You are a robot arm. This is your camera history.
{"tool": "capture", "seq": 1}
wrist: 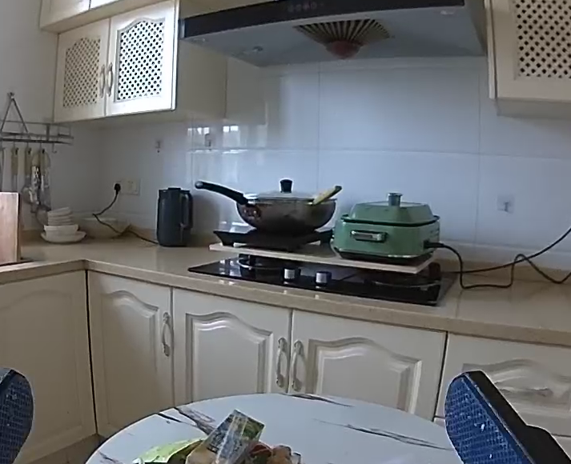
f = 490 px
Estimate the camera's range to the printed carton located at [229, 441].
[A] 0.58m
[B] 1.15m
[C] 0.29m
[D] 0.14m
A
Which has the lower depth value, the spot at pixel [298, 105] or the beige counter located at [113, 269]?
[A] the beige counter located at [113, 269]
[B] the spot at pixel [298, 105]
A
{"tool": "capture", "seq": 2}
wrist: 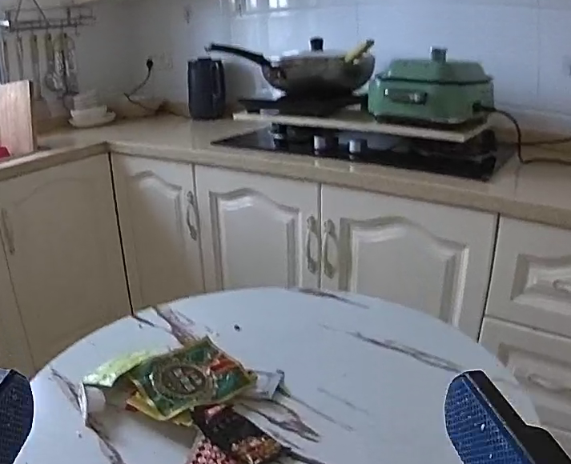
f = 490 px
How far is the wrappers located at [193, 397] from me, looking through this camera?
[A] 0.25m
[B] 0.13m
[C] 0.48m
C
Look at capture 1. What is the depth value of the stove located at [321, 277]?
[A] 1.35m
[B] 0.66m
A
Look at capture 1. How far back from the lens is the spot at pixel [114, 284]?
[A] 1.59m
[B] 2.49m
A
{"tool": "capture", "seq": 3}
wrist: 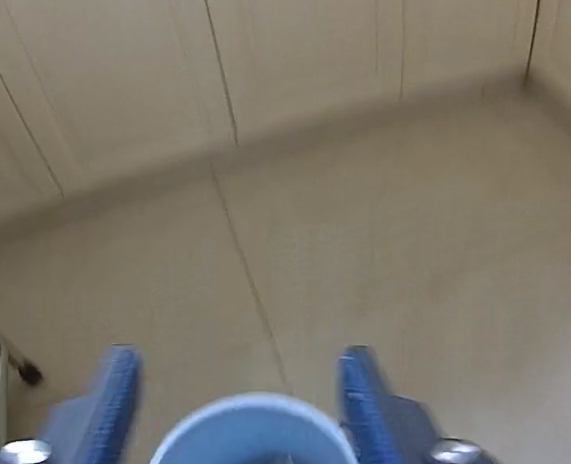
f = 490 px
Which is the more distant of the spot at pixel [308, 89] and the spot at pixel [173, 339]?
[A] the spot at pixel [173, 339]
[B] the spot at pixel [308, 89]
B
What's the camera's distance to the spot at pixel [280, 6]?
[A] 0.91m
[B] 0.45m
A
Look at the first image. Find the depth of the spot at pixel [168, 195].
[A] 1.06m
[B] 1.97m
B
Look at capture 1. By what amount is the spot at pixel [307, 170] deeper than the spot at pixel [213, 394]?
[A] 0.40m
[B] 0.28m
A
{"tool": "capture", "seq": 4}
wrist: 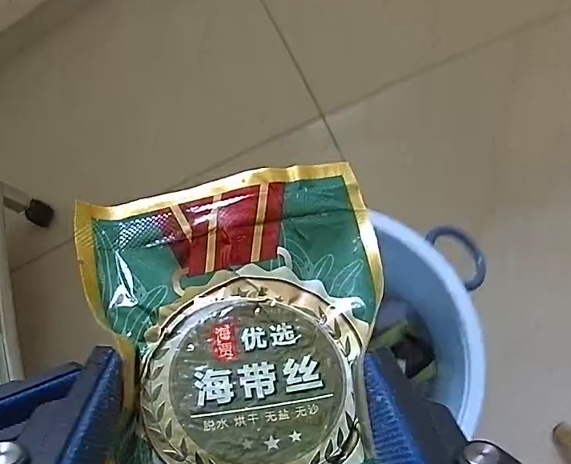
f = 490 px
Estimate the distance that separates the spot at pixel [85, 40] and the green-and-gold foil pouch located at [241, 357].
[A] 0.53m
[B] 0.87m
B
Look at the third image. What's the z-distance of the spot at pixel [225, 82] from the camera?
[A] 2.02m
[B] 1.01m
B
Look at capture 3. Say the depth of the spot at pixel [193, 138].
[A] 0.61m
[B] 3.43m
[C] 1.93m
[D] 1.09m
D
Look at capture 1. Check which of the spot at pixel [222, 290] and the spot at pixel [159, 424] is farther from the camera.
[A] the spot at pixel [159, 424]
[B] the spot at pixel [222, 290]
B
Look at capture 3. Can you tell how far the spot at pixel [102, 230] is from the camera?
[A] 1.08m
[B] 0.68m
A
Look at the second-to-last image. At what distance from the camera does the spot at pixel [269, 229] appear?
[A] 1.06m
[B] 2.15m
A
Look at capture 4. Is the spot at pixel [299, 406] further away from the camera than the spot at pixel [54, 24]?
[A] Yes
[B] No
B
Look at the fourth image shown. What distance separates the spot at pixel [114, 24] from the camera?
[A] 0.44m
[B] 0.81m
B
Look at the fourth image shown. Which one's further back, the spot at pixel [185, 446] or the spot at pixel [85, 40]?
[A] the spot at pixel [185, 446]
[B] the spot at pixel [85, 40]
B
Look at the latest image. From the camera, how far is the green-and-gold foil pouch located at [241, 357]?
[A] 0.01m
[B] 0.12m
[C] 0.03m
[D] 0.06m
B
